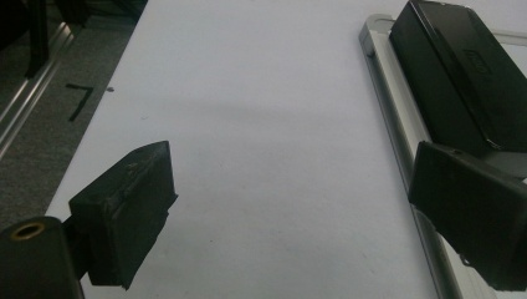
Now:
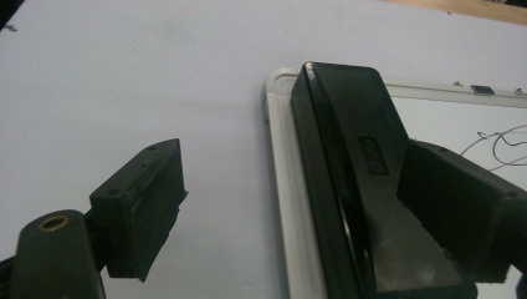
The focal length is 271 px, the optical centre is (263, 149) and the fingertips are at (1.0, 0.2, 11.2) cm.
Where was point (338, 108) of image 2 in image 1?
[443, 30]
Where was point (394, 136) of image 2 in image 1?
[493, 51]
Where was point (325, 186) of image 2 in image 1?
[439, 83]
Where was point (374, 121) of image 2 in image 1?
[474, 41]
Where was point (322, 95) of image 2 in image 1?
[428, 21]
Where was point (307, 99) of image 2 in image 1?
[416, 23]
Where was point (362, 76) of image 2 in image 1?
[460, 11]
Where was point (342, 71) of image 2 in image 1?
[442, 7]
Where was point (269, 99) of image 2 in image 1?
[372, 35]
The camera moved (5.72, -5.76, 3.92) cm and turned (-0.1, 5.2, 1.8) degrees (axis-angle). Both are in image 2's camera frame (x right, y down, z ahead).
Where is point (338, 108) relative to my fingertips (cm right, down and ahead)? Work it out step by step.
Same point in image 1: (443, 30)
Lens distortion: small
With the camera's turn undone = (443, 30) rotated by (0.1, -5.2, -1.8) degrees = (406, 31)
Shift in y = 31 − 108 = -77 px
Pixels from centre = 31 − 149 = -118 px
Depth = (focal length × move down − pixels from centre × move ahead) / shift = (271 × (-5.76) − (-118) × 3.92) / (-77) = (-1560.96 − (-462.56)) / (-77) = -1098.4 / (-77) = 14.3 cm
Right of the camera = (x − centre x) × depth / focal length = (338 − 263) × 14.3 / 271 = 4.0 cm
Down from the camera = (y − centre y) × depth / focal length = (108 − 149) × 14.3 / 271 = -2.2 cm
From the fingertips = (right, down, depth) − fingertips = (4.0, -2.2, 14.3) − (1.0, 0.2, 11.2) = (3.0, -2.4, 3.1) cm
Between the fingers? no
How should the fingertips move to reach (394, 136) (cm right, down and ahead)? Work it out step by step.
Same point in image 1: (493, 51)
Lens distortion: small
With the camera's turn undone = (493, 51) rotated by (0.1, -5.2, -1.8) degrees = (451, 51)
Shift in y = 51 − 136 = -85 px
Pixels from centre = 51 − 149 = -98 px
Depth = (focal length × move down − pixels from centre × move ahead) / shift = (271 × (-5.76) − (-98) × 3.92) / (-85) = (-1560.96 − (-384.16)) / (-85) = -1176.8 / (-85) = 13.8 cm
Right of the camera = (x − centre x) × depth / focal length = (394 − 263) × 13.8 / 271 = 6.7 cm
Down from the camera = (y − centre y) × depth / focal length = (136 − 149) × 13.8 / 271 = -0.7 cm
From the fingertips = (right, down, depth) − fingertips = (6.7, -0.7, 13.8) − (1.0, 0.2, 11.2) = (5.7, -0.9, 2.6) cm
Between the fingers? no
